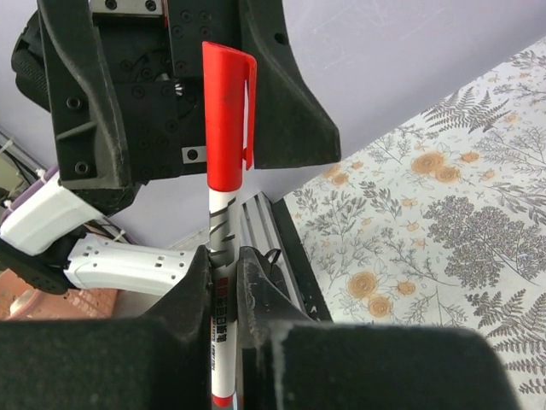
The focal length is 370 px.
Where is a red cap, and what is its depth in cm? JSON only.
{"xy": [230, 66], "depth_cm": 9.8}
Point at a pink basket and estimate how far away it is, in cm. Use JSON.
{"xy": [82, 303], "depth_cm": 73.0}
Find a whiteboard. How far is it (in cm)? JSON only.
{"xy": [388, 53], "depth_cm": 61.6}
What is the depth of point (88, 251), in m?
0.477
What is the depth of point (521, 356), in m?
0.341
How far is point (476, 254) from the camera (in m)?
0.425
